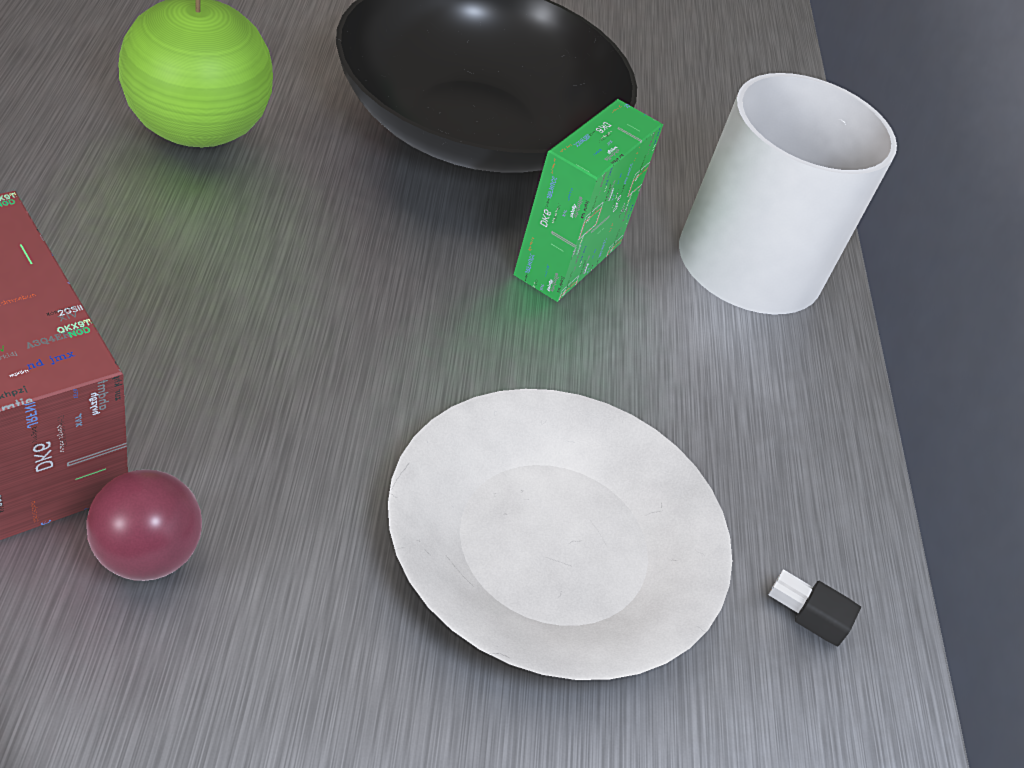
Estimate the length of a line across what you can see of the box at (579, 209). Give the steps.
Real size ≈ 10.8 cm
Endpoints: (548, 296), (619, 100)
Apparent size = √((619 − 548)² + (296 − 100)²) = 208 px
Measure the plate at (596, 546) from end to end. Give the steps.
Real size ≈ 14.9 cm
Endpoints: (392, 478), (727, 590)
Apparent size = √((727 − 392)² + (590 − 478)²) = 353 px
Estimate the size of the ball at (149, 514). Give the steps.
Real size ≈ 4.2 cm
Endpoints: (119, 575), (169, 474)
Apparent size = √((169 − 119)² + (575 − 474)²) = 113 px
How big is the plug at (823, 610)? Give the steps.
Real size ≈ 3.7 cm
Endpoints: (775, 582), (851, 627)
Apparent size = √((851 − 775)² + (627 − 582)²) = 88 px
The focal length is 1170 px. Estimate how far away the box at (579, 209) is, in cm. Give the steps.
Distance = focal length × real size / apparent size = 1170 × 10.8 / 208 = 60.8 cm
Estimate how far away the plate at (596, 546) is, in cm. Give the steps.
Distance = focal length × real size / apparent size = 1170 × 14.9 / 353 = 49.4 cm
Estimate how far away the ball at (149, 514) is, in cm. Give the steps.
Distance = focal length × real size / apparent size = 1170 × 4.2 / 113 = 43.5 cm
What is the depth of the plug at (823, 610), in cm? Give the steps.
Distance = focal length × real size / apparent size = 1170 × 3.7 / 88 = 49.2 cm
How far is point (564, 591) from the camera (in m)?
0.496
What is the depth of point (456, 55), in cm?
75.0
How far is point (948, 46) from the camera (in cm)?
126.5
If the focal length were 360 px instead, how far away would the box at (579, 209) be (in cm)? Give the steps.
Distance = focal length × real size / apparent size = 360 × 10.8 / 208 = 18.7 cm
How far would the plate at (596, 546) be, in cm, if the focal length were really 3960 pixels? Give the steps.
Distance = focal length × real size / apparent size = 3960 × 14.9 / 353 = 167.2 cm
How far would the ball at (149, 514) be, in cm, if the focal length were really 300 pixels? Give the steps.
Distance = focal length × real size / apparent size = 300 × 4.2 / 113 = 11.2 cm
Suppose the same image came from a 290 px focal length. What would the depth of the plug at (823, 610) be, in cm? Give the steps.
Distance = focal length × real size / apparent size = 290 × 3.7 / 88 = 12.2 cm
